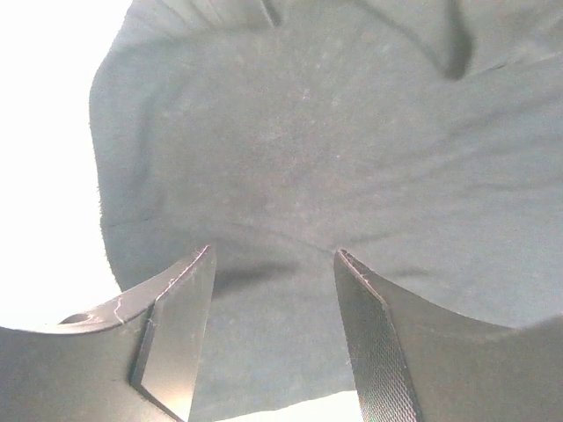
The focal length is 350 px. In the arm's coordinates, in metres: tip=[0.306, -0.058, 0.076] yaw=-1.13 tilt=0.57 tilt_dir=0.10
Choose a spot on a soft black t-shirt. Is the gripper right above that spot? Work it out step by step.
Soft black t-shirt: at (313, 135)
Going straight down, the gripper lands at: (252, 213)
Gap right in the image ≈ 0.034 m
Gap up in the image ≈ 0.044 m
Image right, in the arm's axes = (cos(yaw), sin(yaw)) = (cos(-1.13), sin(-1.13)) = (0.427, -0.904)
Image up, in the arm's axes = (-sin(yaw), cos(yaw)) = (0.904, 0.427)
Move = gap right × image right + gap up × image up = 0.034 × (0.427, -0.904) + 0.044 × (0.904, 0.427) = (0.054, -0.012) m
New position = tip + move = (0.306, -0.058) + (0.054, -0.012) = (0.360, -0.070) m
Distance to move = √(0.054² + (-0.012)²) = 0.055 m
Lined up (within 0.02 m)? 0.055 ≥ 0.02, so no
